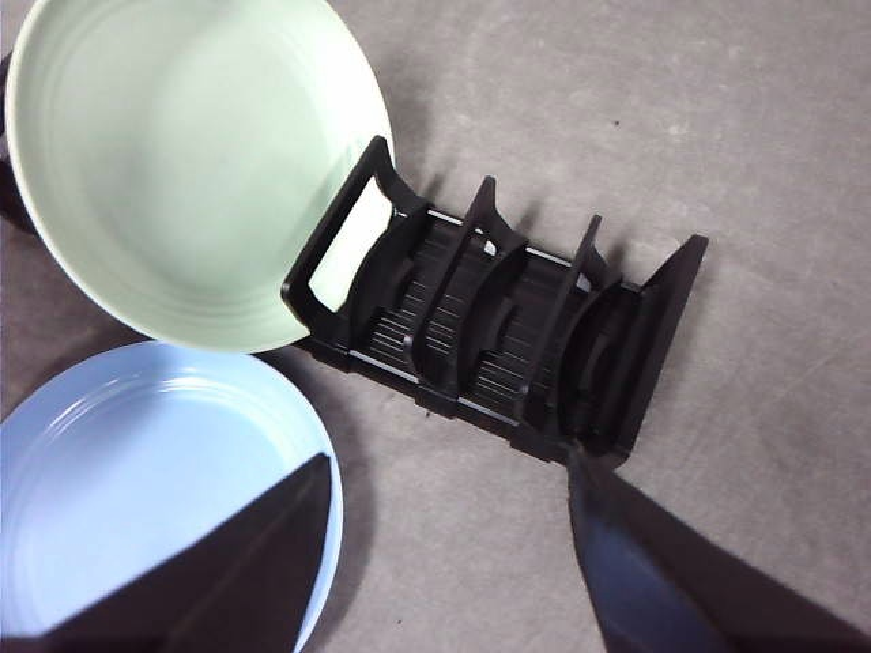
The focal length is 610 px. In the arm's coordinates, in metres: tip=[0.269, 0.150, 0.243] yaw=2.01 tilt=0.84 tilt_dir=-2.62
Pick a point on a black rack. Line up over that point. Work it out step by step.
Black rack: pixel (500, 347)
Where the gripper would land: (481, 571)
Gap right in the image ≈ 0.014 m
Gap up in the image ≈ 0.118 m
Image right, in the arm's axes = (cos(yaw), sin(yaw)) = (cos(2.01), sin(2.01)) = (-0.425, 0.905)
Image up, in the arm's axes = (-sin(yaw), cos(yaw)) = (-0.905, -0.425)
Move = gap right × image right + gap up × image up = 0.014 × (-0.425, 0.905) + 0.118 × (-0.905, -0.425) = (-0.113, -0.037) m
Goal = tip + move = (0.269, 0.150) + (-0.113, -0.037) = (0.156, 0.113) m
Length of the move = √((-0.113)² + (-0.037)²) = 0.119 m
Already lined up (within 0.02 m)? 0.119 ≥ 0.02, so no
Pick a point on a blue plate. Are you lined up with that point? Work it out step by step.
Blue plate: pixel (146, 442)
Where the gripper would land: (481, 571)
Gap right in the image ≈ -0.185 m
Gap up in the image ≈ 0.066 m
Image right, in the arm's axes = (cos(yaw), sin(yaw)) = (cos(2.01), sin(2.01)) = (-0.425, 0.905)
Image up, in the arm's axes = (-sin(yaw), cos(yaw)) = (-0.905, -0.425)
Move = gap right × image right + gap up × image up = -0.185 × (-0.425, 0.905) + 0.066 × (-0.905, -0.425) = (0.019, -0.195) m
Goal = tip + move = (0.269, 0.150) + (0.019, -0.195) = (0.288, -0.045) m
Length of the move = √(0.019² + (-0.195)²) = 0.196 m
Lined up (within 0.02 m)? 0.196 ≥ 0.02, so no
